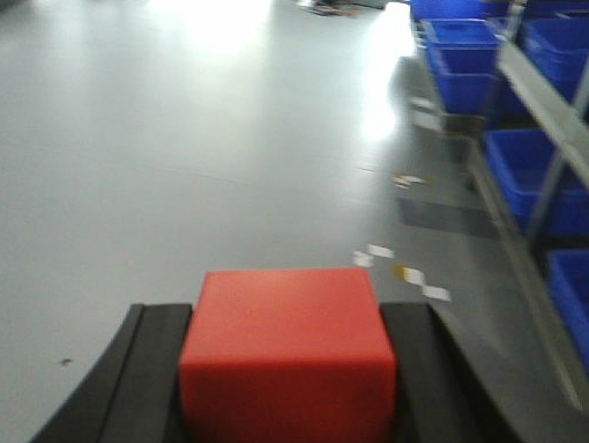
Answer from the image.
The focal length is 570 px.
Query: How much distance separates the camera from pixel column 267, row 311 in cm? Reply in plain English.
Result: Pixel column 267, row 311 appears at a camera distance of 10 centimetres.
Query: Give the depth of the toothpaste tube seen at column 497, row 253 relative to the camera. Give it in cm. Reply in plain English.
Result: I can't tell, because I don't see any toothpaste tube.
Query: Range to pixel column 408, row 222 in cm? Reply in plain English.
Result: The camera sees pixel column 408, row 222 at a depth of 197 centimetres.
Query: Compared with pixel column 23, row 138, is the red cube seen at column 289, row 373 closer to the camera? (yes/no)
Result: yes
